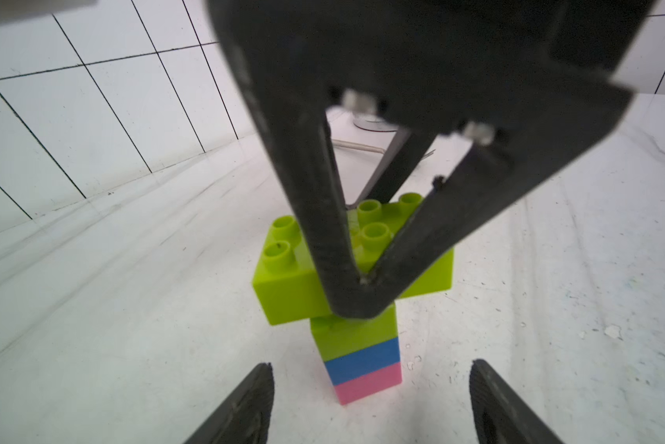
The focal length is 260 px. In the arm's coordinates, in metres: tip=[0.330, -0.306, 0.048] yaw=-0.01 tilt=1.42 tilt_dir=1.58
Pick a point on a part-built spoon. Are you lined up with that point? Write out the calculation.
Part-built spoon: pixel (358, 343)
Going straight down, the gripper lands at: (375, 413)
Gap right in the image ≈ -0.001 m
Gap up in the image ≈ 0.007 m
Image right, in the arm's axes = (cos(yaw), sin(yaw)) = (cos(-0.01), sin(-0.01)) = (1.000, -0.010)
Image up, in the arm's axes = (-sin(yaw), cos(yaw)) = (0.010, 1.000)
Move = gap right × image right + gap up × image up = -0.001 × (1.000, -0.010) + 0.007 × (0.010, 1.000) = (-0.001, 0.007) m
Target = tip + move = (0.330, -0.306) + (-0.001, 0.007) = (0.329, -0.299) m
Length of the move = √((-0.001)² + 0.007²) = 0.007 m
Lined up (within 0.02 m)? 0.007 < 0.02, so yes
